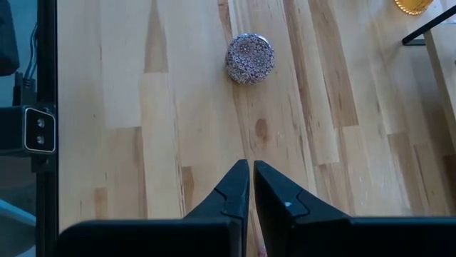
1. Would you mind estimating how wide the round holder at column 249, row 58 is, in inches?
about 2.5 in
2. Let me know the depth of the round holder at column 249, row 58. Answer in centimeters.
about 29.0 cm
